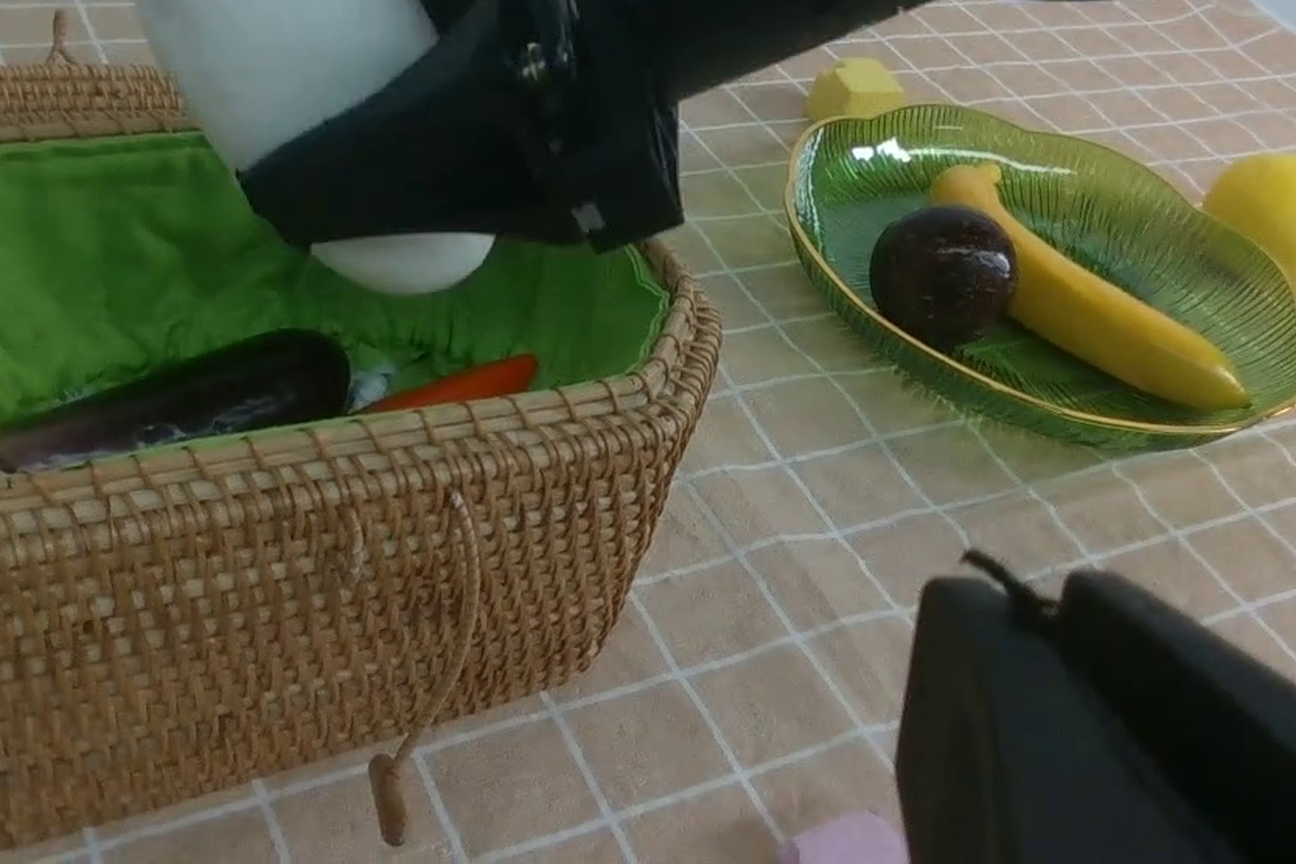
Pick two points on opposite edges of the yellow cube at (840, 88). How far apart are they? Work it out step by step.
Physical span: about 4.8 cm
Opposite edges: (809, 92), (897, 82)
Span in the image = sqrt((897 - 809)^2 + (92 - 82)^2) = 89 px
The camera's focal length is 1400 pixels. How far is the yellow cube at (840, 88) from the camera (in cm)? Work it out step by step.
Depth = focal length * physical span / span in the image = 1400 * 4.8 / 89 = 75.5 cm
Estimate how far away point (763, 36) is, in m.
0.295
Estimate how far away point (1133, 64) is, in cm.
99.8
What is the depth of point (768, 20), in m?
0.292
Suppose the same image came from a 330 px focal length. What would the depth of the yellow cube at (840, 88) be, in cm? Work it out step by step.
Depth = focal length * physical span / span in the image = 330 * 4.8 / 89 = 17.8 cm
